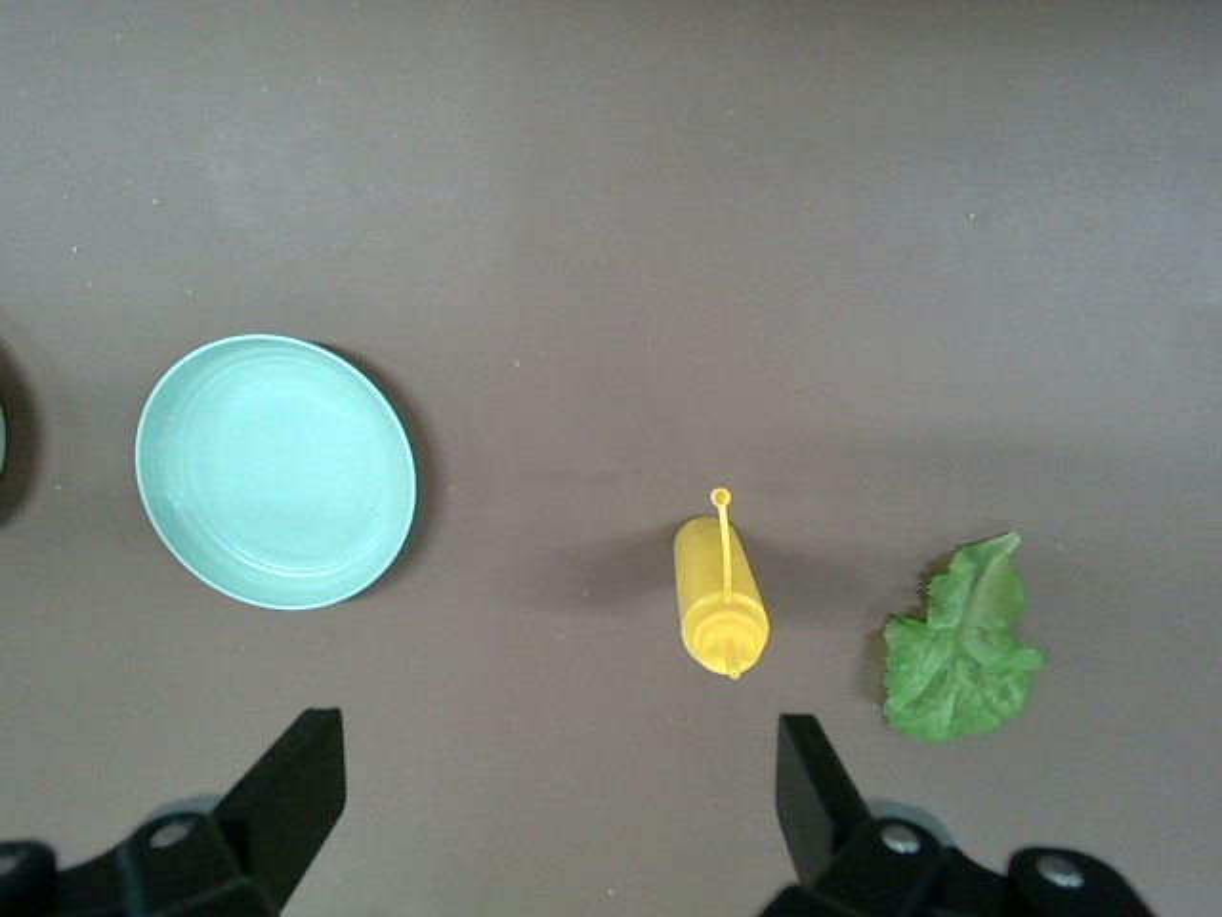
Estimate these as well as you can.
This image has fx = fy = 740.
> If a scanner read the photo column by column starting from the right, which would it reach first: the yellow squeeze bottle seen at (722, 619) or the leaf?
The leaf.
> With x increasing toward the image's left edge, which of the yellow squeeze bottle seen at (722, 619) or the leaf has the larger x?
The yellow squeeze bottle.
> To get the mint-green plate seen at (273, 457) more centred, should the arm rotate the camera a bit left?
Yes.
> If a spotlight crossed the photo starting at the left edge, would it light the mint-green plate seen at (273, 457) before or after lighting the centre?
Before.
